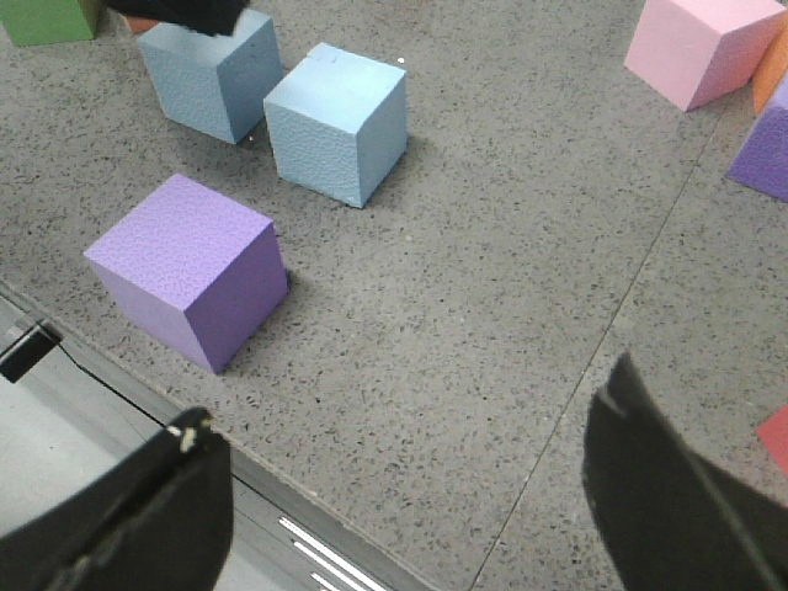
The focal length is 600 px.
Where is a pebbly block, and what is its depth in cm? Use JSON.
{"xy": [212, 80], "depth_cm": 36.0}
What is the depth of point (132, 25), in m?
0.467
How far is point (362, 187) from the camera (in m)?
0.354
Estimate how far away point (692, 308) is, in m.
0.326
